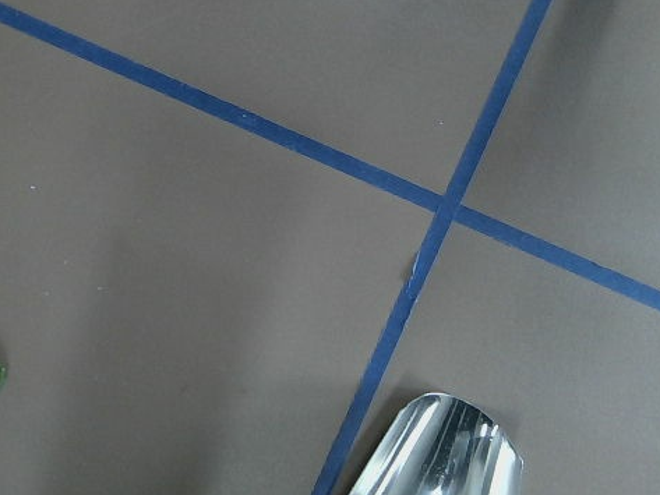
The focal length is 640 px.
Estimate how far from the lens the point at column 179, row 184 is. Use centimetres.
35.0 cm.
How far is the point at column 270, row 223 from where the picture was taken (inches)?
13.9 in.
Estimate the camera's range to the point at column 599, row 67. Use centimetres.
35.6 cm.
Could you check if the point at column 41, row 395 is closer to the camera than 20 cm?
No.
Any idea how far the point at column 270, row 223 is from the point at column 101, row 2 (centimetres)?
15.2 cm.
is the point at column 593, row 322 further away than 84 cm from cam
No.
